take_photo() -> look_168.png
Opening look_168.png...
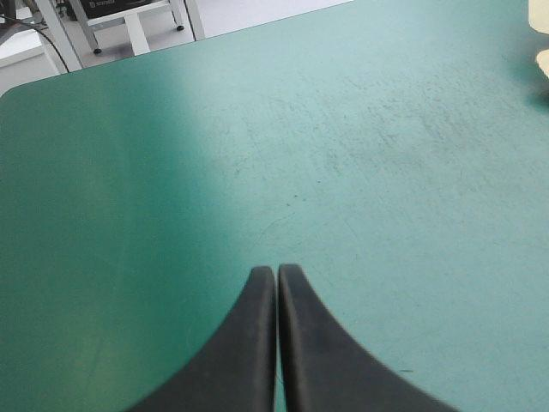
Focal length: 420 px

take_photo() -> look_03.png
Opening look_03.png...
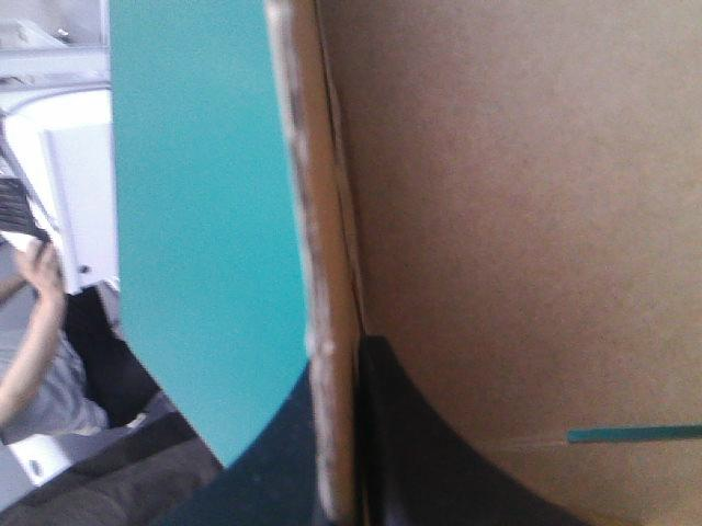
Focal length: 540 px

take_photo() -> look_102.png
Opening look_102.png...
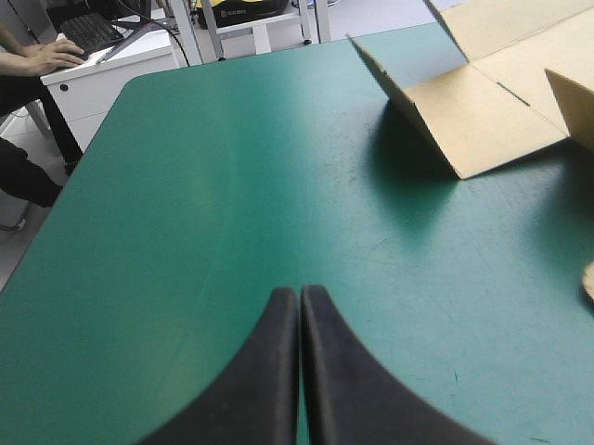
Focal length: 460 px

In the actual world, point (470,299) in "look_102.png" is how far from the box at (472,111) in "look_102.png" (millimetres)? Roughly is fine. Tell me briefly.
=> About 262 millimetres, straight-line.
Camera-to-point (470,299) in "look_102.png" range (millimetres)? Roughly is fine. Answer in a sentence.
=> The depth is 319 millimetres.
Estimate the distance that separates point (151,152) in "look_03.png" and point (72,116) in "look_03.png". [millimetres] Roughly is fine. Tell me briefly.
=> Estimated: 1025 millimetres.
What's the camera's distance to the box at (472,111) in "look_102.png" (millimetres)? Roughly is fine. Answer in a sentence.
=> It's about 507 millimetres away.
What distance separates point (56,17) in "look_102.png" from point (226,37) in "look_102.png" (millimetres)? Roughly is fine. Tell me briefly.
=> Best guess: 849 millimetres.
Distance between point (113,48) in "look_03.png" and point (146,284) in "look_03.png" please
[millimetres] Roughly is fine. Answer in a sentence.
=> I'd say 216 millimetres.
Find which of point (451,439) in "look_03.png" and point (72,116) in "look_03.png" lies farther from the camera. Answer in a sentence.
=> Point (72,116) in "look_03.png" is more distant.
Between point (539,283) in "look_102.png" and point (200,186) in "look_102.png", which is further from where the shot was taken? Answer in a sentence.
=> Point (200,186) in "look_102.png" is farther.
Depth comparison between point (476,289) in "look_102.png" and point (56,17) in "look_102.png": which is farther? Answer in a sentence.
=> Point (56,17) in "look_102.png" is further away.
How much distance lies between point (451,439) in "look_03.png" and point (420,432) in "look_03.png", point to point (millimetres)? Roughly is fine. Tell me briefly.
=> Around 4 millimetres, point to point.
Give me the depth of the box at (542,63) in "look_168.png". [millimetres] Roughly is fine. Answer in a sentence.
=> I'd say 479 millimetres.
